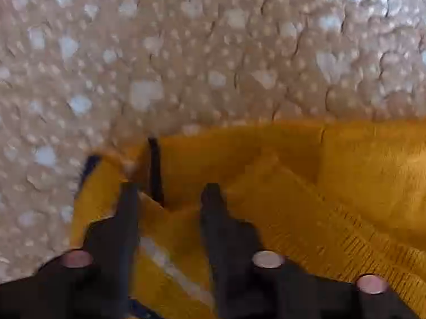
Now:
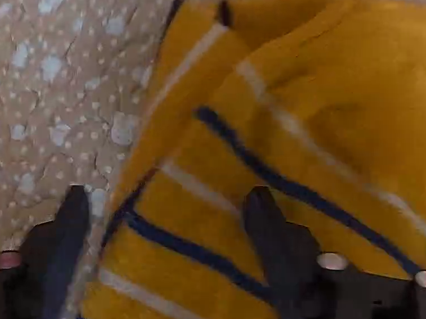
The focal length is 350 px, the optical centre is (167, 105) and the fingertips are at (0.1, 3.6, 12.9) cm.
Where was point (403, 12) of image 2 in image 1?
[365, 140]
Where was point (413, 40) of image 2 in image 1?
[375, 179]
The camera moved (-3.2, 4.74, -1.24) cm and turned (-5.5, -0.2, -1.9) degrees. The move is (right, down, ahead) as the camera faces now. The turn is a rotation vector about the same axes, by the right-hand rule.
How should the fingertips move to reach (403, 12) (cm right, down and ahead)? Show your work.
In image 1: (365, 140)
Lens distortion: too large to triangulate
Estimated depth ≈ 12.8 cm
Right of the camera ≈ 10.6 cm
Down from the camera ≈ -4.2 cm
From the fingertips = (right, down, depth) − fingertips = (10.6, -4.2, 12.8) − (0.1, 3.6, 12.9) = (10.5, -7.8, -0.1) cm
Between the fingers? no
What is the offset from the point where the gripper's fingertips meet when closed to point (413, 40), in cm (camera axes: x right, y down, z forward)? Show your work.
In image 1: (375, 179)
Lens distortion: too large to triangulate
Estimated depth ≈ 12.3 cm
Right of the camera ≈ 10.7 cm
Down from the camera ≈ -2.8 cm
From the fingertips = (right, down, depth) − fingertips = (10.7, -2.8, 12.3) − (0.1, 3.6, 12.9) = (10.6, -6.4, -0.6) cm
Between the fingers? no
